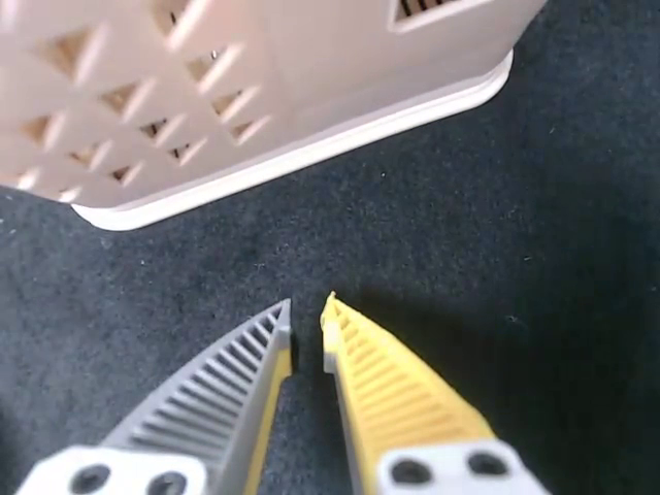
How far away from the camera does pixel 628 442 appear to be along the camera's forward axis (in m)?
0.133

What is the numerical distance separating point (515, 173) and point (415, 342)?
60 mm

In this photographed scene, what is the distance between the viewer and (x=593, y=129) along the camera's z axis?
0.479 ft

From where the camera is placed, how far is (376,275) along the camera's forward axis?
0.141m

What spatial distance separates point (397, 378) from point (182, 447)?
4.4cm

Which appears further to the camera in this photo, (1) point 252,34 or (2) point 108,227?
(2) point 108,227

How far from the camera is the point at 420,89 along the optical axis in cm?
13.4

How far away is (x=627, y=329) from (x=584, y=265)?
22 mm

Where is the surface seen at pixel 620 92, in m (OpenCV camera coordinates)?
(0.095, -0.047, 0.148)

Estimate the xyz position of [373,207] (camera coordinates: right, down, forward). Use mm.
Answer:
(17, -10, 144)

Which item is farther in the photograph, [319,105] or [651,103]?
[651,103]

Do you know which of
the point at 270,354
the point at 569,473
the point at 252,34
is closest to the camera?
the point at 252,34

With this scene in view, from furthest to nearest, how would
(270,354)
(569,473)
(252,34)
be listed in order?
(569,473)
(270,354)
(252,34)

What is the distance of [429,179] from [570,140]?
0.045 metres

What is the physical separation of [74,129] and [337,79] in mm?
58

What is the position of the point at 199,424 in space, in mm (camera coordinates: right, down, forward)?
(-22, 33, 85)

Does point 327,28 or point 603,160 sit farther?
point 603,160

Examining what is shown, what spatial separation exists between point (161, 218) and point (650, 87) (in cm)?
15.9

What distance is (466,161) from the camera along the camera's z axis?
0.477 feet

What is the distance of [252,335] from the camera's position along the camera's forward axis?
0.115 metres

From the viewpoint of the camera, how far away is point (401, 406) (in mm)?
90

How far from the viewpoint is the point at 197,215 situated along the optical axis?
5.73 inches

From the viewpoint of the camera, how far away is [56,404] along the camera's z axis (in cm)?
13.9
